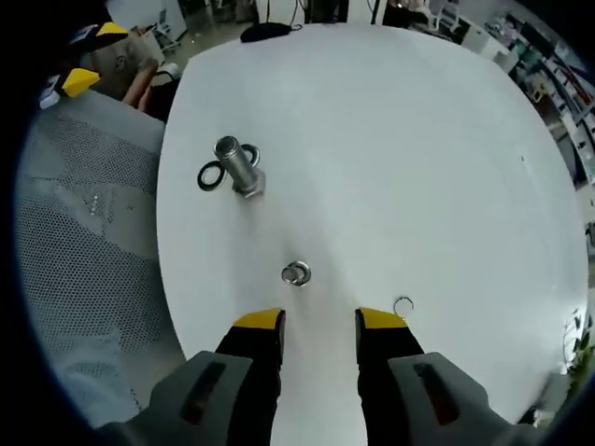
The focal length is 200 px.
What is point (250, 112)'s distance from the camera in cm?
21.6

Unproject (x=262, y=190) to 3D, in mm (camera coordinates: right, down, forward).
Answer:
(-32, -30, 183)

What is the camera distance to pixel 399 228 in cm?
16.5

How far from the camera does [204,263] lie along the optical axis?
6.78 inches

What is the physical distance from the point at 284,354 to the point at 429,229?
0.178m

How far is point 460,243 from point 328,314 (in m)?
0.155

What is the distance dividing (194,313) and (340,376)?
0.488ft

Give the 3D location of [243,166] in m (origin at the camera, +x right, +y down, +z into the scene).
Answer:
(-0.041, -0.042, 0.142)

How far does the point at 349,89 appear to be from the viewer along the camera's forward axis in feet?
0.708

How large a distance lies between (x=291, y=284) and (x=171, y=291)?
0.425 ft

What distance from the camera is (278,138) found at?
0.656 ft

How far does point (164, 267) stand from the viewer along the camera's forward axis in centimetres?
17.5

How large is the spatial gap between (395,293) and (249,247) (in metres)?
0.135

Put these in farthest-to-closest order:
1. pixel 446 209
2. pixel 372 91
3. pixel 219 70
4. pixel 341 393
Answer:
pixel 219 70, pixel 372 91, pixel 446 209, pixel 341 393

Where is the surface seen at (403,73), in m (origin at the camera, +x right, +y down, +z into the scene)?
(0.171, -0.255, 0.226)

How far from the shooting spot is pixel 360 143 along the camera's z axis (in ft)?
0.625

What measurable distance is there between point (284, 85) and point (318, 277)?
0.248 metres

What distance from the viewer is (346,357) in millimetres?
140

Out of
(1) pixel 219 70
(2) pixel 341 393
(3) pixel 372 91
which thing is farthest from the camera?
(1) pixel 219 70

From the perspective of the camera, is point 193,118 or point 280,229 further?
point 193,118

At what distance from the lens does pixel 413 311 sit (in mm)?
144

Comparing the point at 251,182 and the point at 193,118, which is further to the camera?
the point at 193,118

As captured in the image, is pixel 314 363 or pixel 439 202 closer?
pixel 314 363
